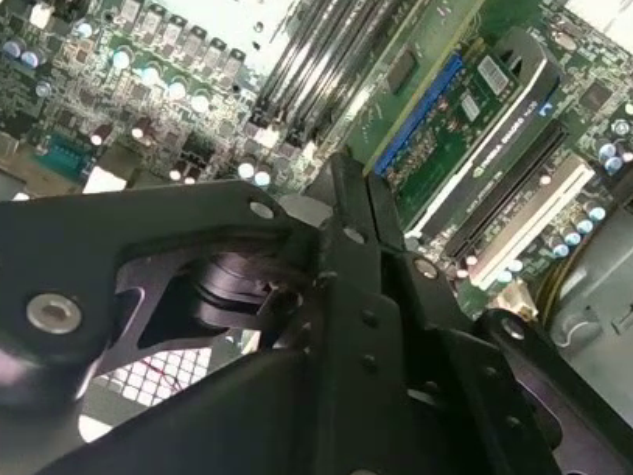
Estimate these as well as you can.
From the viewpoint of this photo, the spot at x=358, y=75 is 29.1 centimetres away.
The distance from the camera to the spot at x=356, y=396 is 7.9 centimetres.
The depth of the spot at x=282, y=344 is 10.7 centimetres.
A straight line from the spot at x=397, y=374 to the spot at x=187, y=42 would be 23.2 centimetres long.
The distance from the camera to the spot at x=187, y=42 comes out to 28.0 centimetres.
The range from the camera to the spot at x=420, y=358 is 10.8 centimetres.
